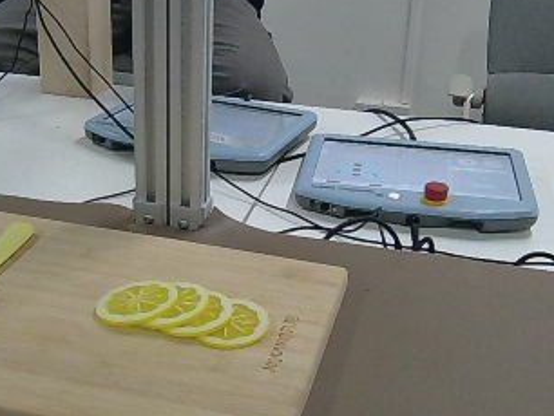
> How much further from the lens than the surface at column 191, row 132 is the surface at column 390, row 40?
Around 1.89 metres
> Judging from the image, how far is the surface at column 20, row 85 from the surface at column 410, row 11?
Around 1.43 metres
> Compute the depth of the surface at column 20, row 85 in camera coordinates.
Around 1.47 metres
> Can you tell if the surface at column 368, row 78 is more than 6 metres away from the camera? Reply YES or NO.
NO
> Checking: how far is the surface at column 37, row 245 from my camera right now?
Around 0.69 metres
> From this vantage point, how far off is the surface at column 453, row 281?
Around 0.70 metres
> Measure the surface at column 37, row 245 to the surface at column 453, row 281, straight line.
Around 0.35 metres
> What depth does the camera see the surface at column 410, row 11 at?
Around 2.55 metres
